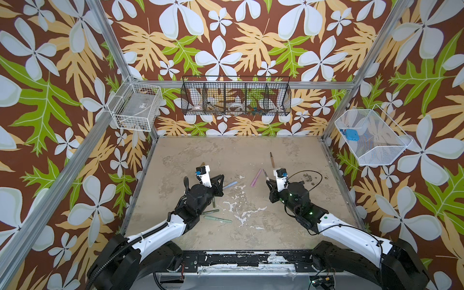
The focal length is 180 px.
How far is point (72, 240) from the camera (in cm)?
60.0
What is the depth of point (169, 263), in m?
0.632
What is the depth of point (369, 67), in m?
0.863
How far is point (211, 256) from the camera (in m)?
0.773
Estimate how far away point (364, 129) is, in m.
0.889
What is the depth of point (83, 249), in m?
0.647
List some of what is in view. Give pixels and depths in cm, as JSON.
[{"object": "brown pen", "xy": [272, 161], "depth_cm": 109.6}, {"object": "white mesh basket", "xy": [375, 140], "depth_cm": 82.2}, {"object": "black base rail", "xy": [301, 260], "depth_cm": 75.9}, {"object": "blue object in basket", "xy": [351, 134], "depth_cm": 87.5}, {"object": "black wire basket", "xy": [225, 95], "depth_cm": 98.4}, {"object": "white wire basket", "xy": [136, 106], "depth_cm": 87.7}]
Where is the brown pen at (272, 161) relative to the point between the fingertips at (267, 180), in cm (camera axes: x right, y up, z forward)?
8.7, 8.1, 27.4
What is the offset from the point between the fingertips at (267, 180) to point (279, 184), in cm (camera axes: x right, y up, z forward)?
2.8, 0.1, -10.7
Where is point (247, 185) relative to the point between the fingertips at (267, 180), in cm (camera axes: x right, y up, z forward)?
-7.8, -5.0, 16.5
